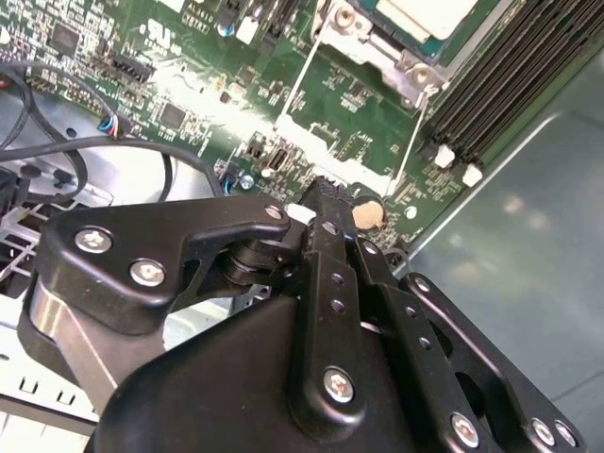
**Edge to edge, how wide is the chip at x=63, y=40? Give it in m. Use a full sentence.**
A grasp on the chip at x=63, y=40 requires a jaw opening of about 0.012 metres.

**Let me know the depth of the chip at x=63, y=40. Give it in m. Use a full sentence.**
The depth of the chip at x=63, y=40 is 0.177 metres.

